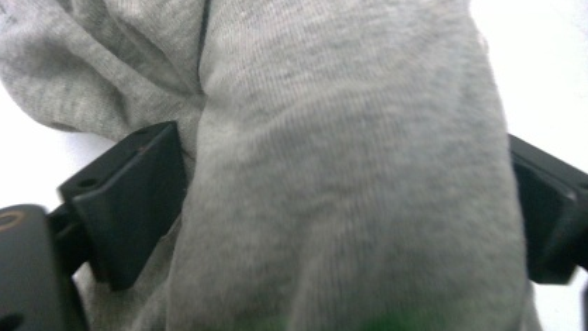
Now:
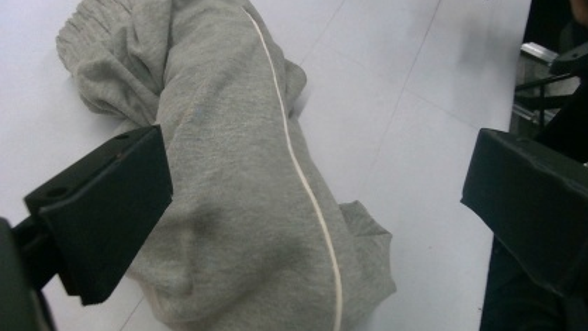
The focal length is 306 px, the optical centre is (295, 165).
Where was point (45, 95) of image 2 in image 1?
out of view
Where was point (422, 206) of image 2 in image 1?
out of view
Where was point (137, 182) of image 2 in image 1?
on the gripper
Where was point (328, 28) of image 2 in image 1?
out of view
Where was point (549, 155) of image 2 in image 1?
on the gripper
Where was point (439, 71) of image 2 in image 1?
out of view
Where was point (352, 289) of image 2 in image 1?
out of view
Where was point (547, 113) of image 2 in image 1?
out of view
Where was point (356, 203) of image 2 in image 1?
out of view
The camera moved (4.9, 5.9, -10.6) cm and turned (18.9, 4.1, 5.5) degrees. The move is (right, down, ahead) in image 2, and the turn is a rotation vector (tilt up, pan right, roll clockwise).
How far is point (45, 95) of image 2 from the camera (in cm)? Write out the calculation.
Same point in image 1: out of view, so can't triangulate
Depth ≈ 20.8 cm
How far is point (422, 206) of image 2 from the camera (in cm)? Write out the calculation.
Same point in image 1: out of view, so can't triangulate
Depth ≈ 23.1 cm
